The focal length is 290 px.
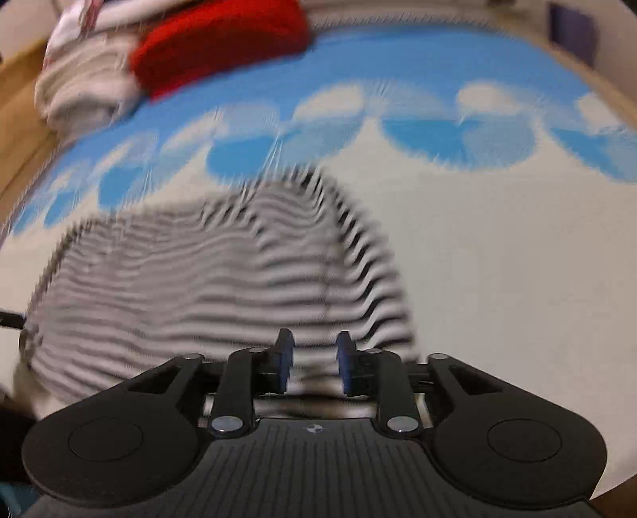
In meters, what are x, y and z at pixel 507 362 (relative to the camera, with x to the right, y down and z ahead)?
(0.161, 0.079, 0.206)

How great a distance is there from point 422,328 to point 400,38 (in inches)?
38.86

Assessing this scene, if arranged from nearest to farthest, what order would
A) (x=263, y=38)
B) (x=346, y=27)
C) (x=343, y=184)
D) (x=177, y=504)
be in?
(x=177, y=504) → (x=343, y=184) → (x=263, y=38) → (x=346, y=27)

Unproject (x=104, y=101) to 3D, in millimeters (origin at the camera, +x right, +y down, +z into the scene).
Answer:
(-762, -601, 753)

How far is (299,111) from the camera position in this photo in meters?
0.514

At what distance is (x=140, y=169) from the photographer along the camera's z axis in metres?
0.532

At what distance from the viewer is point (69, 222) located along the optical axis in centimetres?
49.8

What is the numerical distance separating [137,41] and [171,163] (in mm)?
748

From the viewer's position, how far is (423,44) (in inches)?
27.24

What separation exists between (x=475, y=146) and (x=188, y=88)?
0.912 metres

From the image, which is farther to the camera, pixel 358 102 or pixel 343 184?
pixel 358 102

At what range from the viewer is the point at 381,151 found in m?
0.393

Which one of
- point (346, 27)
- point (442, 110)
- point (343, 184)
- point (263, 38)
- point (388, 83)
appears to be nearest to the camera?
point (343, 184)

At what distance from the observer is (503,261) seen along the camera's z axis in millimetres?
259

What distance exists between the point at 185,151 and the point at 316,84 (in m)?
0.325

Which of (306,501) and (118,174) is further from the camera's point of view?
(118,174)

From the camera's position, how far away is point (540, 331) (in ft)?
0.689

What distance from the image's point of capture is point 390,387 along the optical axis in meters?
0.073

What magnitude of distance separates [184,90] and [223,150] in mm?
580

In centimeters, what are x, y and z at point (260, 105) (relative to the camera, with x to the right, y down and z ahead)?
(-12.0, -35.3, 57.4)

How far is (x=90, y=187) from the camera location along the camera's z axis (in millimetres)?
567

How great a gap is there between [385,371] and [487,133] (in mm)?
462

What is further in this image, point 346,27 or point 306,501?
point 346,27
